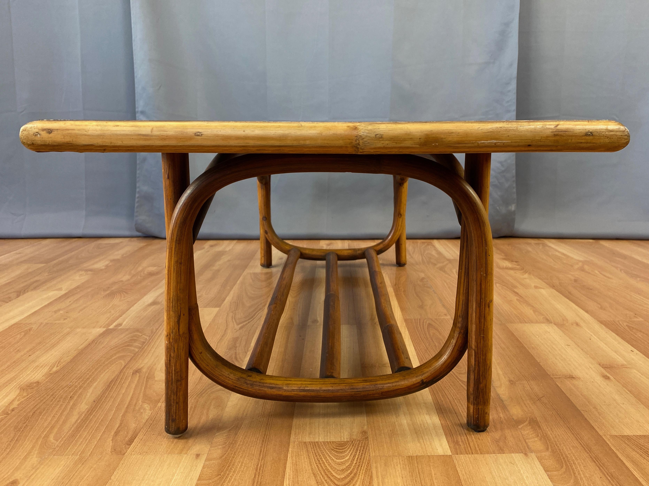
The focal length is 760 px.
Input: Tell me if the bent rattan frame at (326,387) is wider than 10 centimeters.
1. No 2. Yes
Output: 2. Yes
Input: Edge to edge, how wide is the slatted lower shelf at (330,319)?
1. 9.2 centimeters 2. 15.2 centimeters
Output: 2. 15.2 centimeters
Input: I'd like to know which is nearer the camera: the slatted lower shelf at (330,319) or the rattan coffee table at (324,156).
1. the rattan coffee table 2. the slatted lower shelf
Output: 1. the rattan coffee table
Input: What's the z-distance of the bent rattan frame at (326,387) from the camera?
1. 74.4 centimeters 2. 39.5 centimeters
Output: 1. 74.4 centimeters
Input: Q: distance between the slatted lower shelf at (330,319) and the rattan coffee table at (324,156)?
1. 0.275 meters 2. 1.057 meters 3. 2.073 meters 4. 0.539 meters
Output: 1. 0.275 meters
